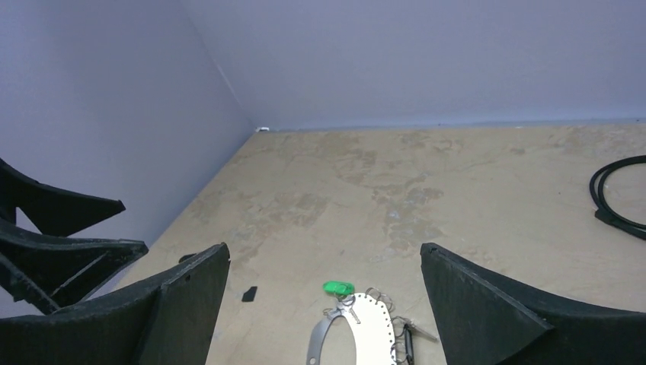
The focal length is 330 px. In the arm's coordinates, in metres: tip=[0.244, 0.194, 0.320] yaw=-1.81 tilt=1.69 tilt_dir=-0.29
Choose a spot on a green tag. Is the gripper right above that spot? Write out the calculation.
Green tag: at (337, 288)
Where the gripper would land: below the picture
Gap right in the picture ≈ -0.099 m
Gap up in the picture ≈ 0.183 m
Picture right, in the arm's axes = (cos(yaw), sin(yaw)) = (cos(-1.81), sin(-1.81)) = (-0.237, -0.972)
Picture up, in the arm's axes = (-sin(yaw), cos(yaw)) = (0.972, -0.237)
Move = gap right × picture right + gap up × picture up = -0.099 × (-0.237, -0.972) + 0.183 × (0.972, -0.237) = (0.201, 0.053) m
Target = tip + move = (0.244, 0.194) + (0.201, 0.053) = (0.445, 0.247) m
Distance to move = √(0.201² + 0.053²) = 0.208 m
Lined up (within 0.02 m)? 0.208 ≥ 0.02, so no
